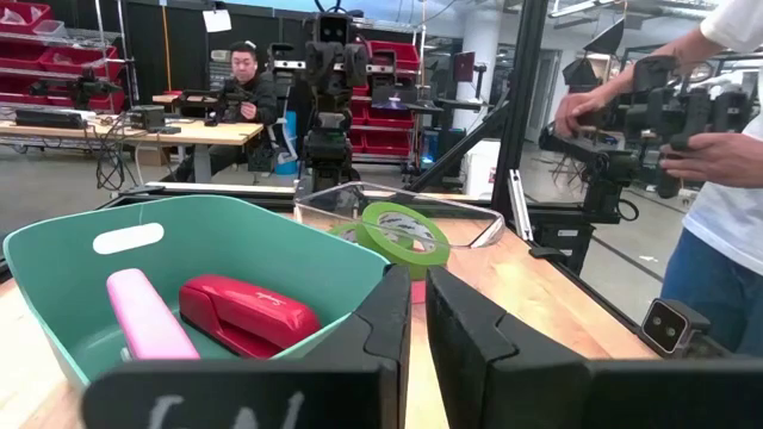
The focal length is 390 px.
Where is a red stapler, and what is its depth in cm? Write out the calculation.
Position in the image: (255, 321)
Edge pixels: (233, 350), (258, 287)
Apparent span = √((258 − 233)² + (350 − 287)²) = 68 px
True span ≈ 6.1 cm
Depth = focal length × true span / apparent span = 390 × 6.1 / 68 = 35.0 cm
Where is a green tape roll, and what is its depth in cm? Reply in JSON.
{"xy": [388, 215], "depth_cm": 51.3}
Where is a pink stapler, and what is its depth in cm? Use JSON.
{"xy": [157, 339], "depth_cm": 26.3}
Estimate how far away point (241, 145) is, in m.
2.176
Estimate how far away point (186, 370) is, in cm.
3.5
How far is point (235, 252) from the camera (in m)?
0.415
